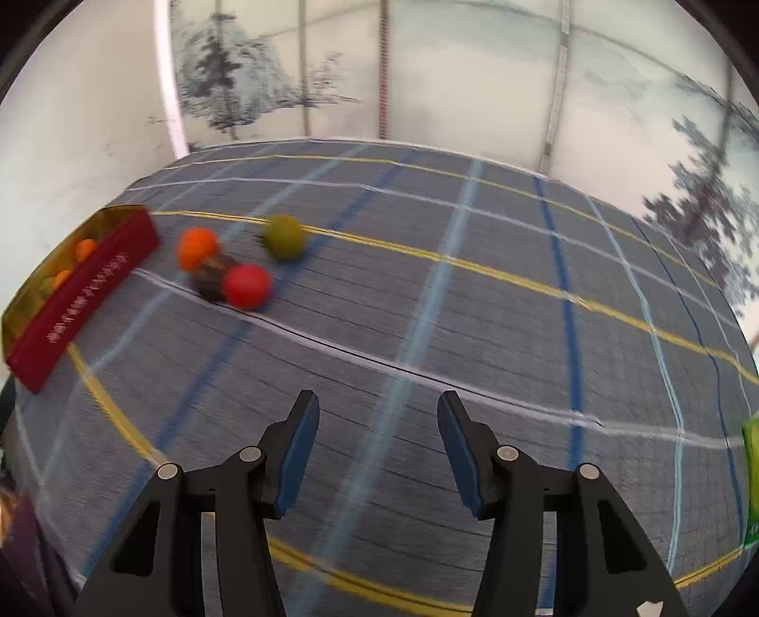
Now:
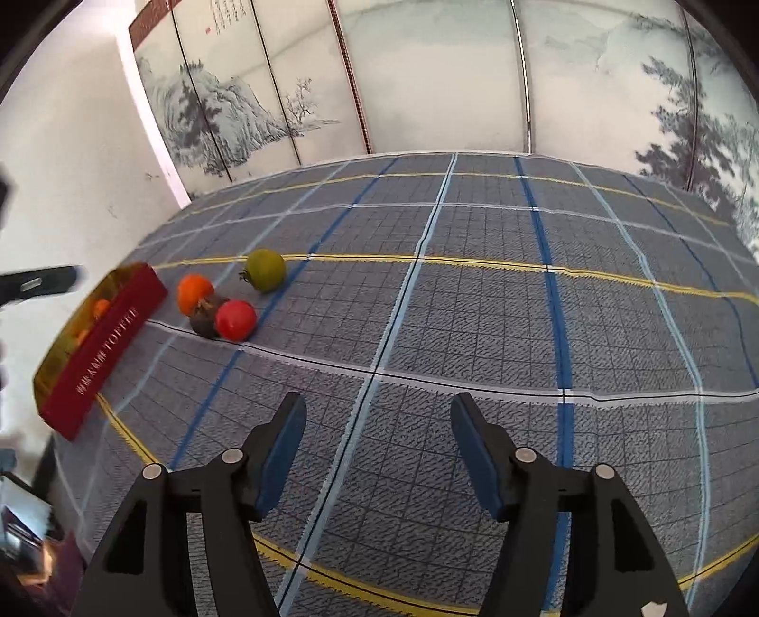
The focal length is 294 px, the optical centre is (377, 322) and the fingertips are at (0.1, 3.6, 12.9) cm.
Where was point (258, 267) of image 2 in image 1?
[278, 233]
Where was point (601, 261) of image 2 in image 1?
[610, 298]
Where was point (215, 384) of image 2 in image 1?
[216, 355]
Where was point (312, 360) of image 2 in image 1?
[332, 346]
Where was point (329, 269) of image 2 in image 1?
[351, 250]
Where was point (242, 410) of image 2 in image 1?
[247, 389]
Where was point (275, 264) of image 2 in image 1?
[295, 233]
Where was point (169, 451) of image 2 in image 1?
[154, 426]
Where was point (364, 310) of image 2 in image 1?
[389, 301]
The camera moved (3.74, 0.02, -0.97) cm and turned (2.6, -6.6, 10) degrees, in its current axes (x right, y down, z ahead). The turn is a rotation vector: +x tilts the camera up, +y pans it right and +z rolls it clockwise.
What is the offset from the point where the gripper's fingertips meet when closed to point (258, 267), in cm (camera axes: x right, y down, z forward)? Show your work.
In image 1: (278, 233)
Lens distortion: small
Without the rotation = (278, 233) rotated by (-2.6, 6.6, -10) degrees = (303, 265)
Disparity in x = 303 − 258 = 45 px
Pixels from centre = 303 − 377 = -74 px
Depth = (focal length × move right − pixels from centre × move ahead) ÷ disparity = (294 × 3.74 − (-74) × (-0.97)) ÷ 45 = (1099.56 − 71.78) ÷ 45 = 1027.78 ÷ 45 = 22.8 cm
Right of the camera ≈ -10.0 cm
Down from the camera ≈ -4.6 cm
From the fingertips = (right, down, depth) − fingertips = (-10.0, -4.6, 22.8) − (0.1, 3.6, 12.9) = (-10.1, -8.2, 9.9) cm
Between the fingers? no
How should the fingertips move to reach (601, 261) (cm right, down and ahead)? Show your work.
In image 1: (610, 298)
Lens distortion: too large to triangulate
Depth by eye ≈ 18.7 cm
Right of the camera ≈ 18.6 cm
Down from the camera ≈ -5.1 cm
From the fingertips = (right, down, depth) − fingertips = (18.6, -5.1, 18.7) − (0.1, 3.6, 12.9) = (18.5, -8.7, 5.8) cm
Between the fingers? no
